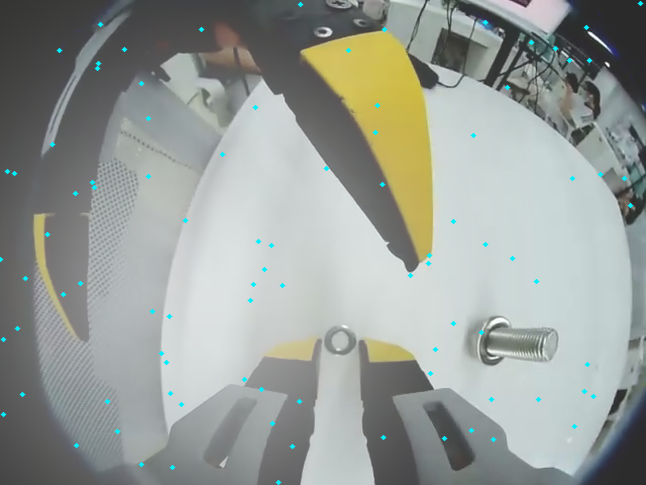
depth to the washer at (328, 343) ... 121 mm
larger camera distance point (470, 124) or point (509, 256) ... point (470, 124)
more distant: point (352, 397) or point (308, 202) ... point (308, 202)
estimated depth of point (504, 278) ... 129 mm
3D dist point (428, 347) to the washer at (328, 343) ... 65 mm
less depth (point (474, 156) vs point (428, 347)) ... point (428, 347)
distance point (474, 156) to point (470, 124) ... 57 mm
